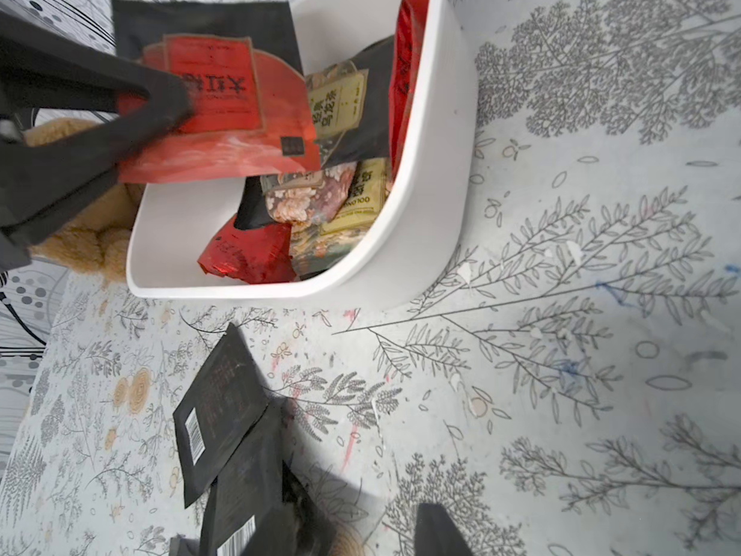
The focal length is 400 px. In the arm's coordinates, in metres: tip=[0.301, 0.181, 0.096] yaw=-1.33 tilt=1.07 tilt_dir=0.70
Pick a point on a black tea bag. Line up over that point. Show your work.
Black tea bag: at (221, 407)
Where the gripper would land: (491, 517)
Offset right in the picture ~ -0.174 m
Offset up in the picture ~ 0.056 m
Picture right, in the arm's axes = (cos(yaw), sin(yaw)) = (cos(-1.33), sin(-1.33)) = (0.238, -0.971)
Picture up, in the arm's axes = (-sin(yaw), cos(yaw)) = (0.971, 0.238)
Move = offset right * picture right + offset up * picture up = -0.174 * (0.238, -0.971) + 0.056 * (0.971, 0.238) = (0.013, 0.182) m
Goal = tip + move = (0.301, 0.181) + (0.013, 0.182) = (0.314, 0.363) m
Length of the move = sqrt(0.013**2 + 0.182**2) = 0.182 m
Lined up to begin with (within 0.02 m)? 0.182 >= 0.02, so no
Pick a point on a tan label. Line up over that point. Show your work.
Tan label: at (337, 98)
Where the gripper would land: (491, 517)
Offset right in the picture ~ -0.043 m
Offset up in the picture ~ 0.195 m
Picture right, in the arm's axes = (cos(yaw), sin(yaw)) = (cos(-1.33), sin(-1.33)) = (0.238, -0.971)
Picture up, in the arm's axes = (-sin(yaw), cos(yaw)) = (0.971, 0.238)
Move = offset right * picture right + offset up * picture up = -0.043 * (0.238, -0.971) + 0.195 * (0.971, 0.238) = (0.179, 0.088) m
Goal = tip + move = (0.301, 0.181) + (0.179, 0.088) = (0.480, 0.269) m
Length of the move = sqrt(0.179**2 + 0.088**2) = 0.199 m
Lined up to begin with (within 0.02 m)? 0.199 >= 0.02, so no
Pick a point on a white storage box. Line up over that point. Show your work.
White storage box: at (345, 14)
Where the gripper would land: (491, 517)
Offset right in the picture ~ -0.027 m
Offset up in the picture ~ 0.233 m
Picture right, in the arm's axes = (cos(yaw), sin(yaw)) = (cos(-1.33), sin(-1.33)) = (0.238, -0.971)
Picture up, in the arm's axes = (-sin(yaw), cos(yaw)) = (0.971, 0.238)
Move = offset right * picture right + offset up * picture up = -0.027 * (0.238, -0.971) + 0.233 * (0.971, 0.238) = (0.220, 0.082) m
Goal = tip + move = (0.301, 0.181) + (0.220, 0.082) = (0.521, 0.263) m
Length of the move = sqrt(0.220**2 + 0.082**2) = 0.235 m
Lined up to begin with (within 0.02 m)? 0.235 >= 0.02, so no
